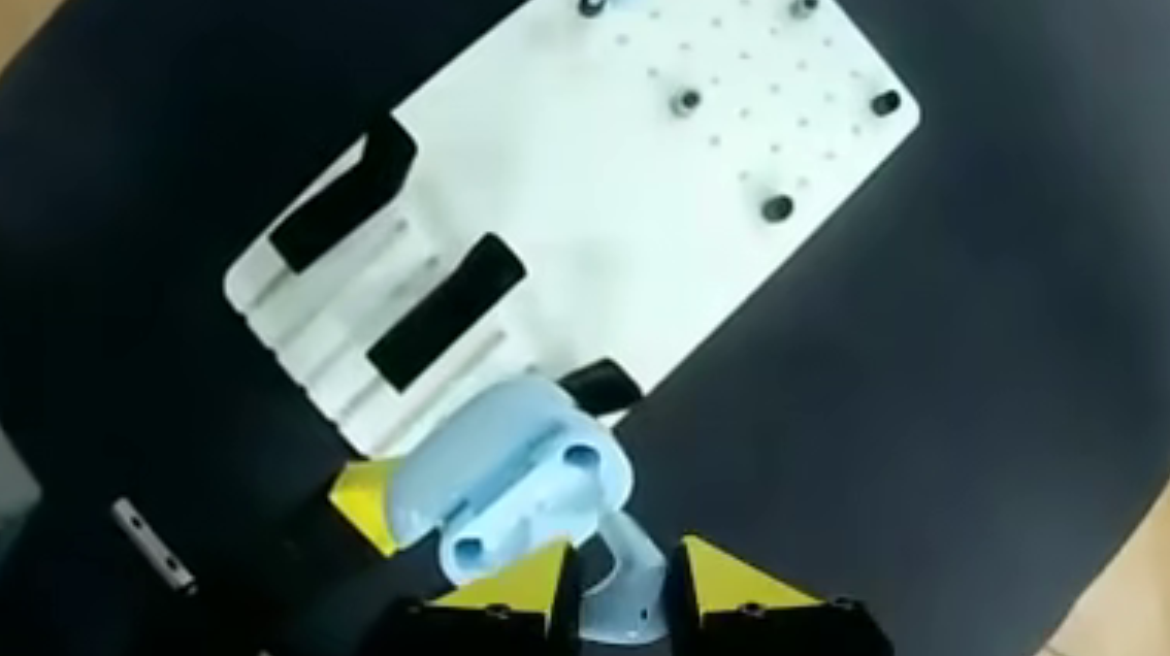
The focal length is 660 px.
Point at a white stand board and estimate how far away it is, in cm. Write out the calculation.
Position in the image: (651, 146)
Edges: (454, 62), (698, 342)
Size in the image = √((698 − 454)² + (342 − 62)²) = 371 px
Actual size ≈ 15.9 cm
Depth = focal length × actual size ÷ size in the image = 660 × 15.9 ÷ 371 = 28.3 cm
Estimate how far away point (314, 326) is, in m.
0.244
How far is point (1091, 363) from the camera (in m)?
0.342
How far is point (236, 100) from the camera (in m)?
0.237
